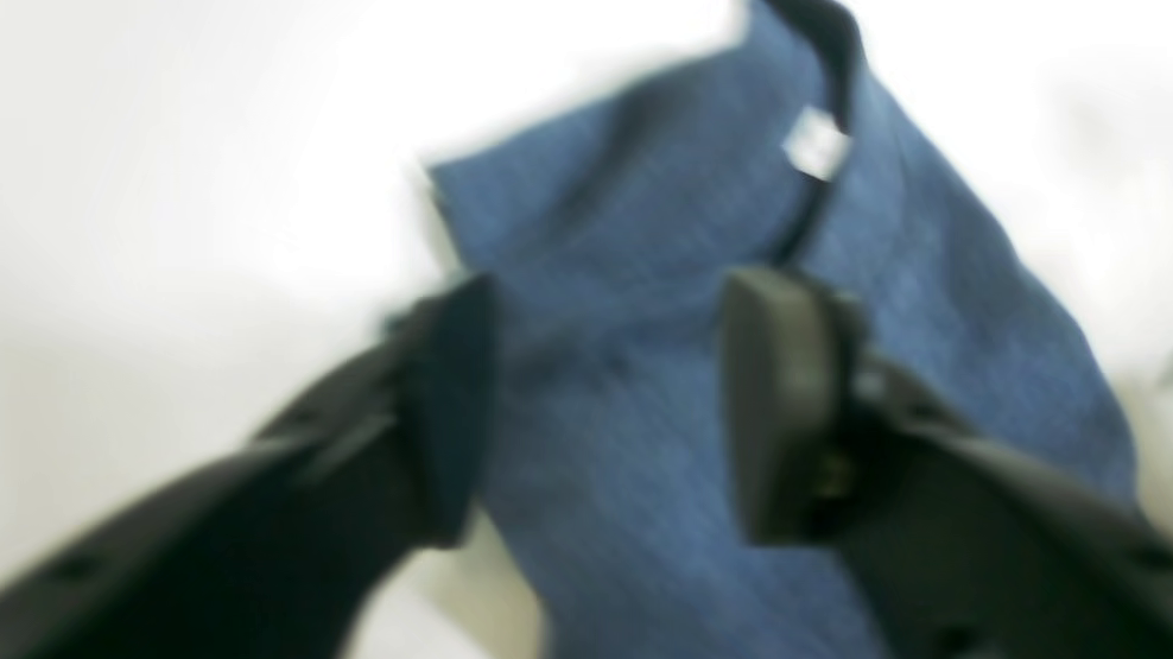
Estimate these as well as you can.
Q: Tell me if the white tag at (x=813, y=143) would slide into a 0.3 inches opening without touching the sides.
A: no
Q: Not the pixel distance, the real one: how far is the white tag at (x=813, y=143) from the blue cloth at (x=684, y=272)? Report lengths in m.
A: 0.060 meters
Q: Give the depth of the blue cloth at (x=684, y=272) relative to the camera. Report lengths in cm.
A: 20.2 centimeters
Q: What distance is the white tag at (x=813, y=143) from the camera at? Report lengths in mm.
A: 208 millimeters
